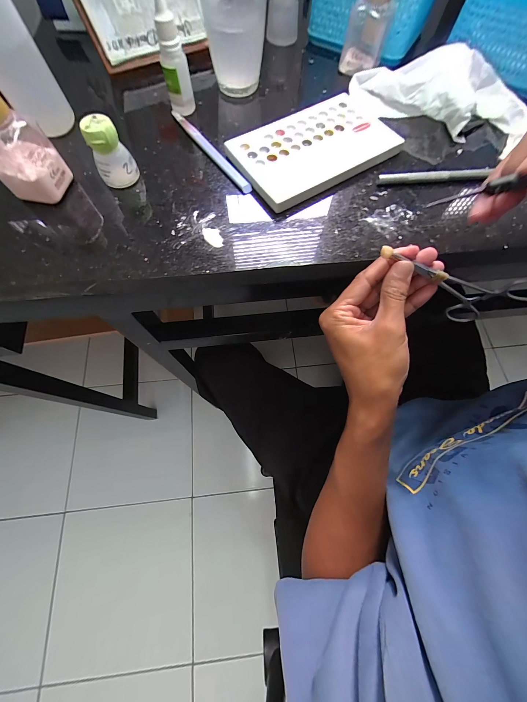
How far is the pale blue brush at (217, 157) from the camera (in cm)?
25.2
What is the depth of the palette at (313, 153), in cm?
24.7
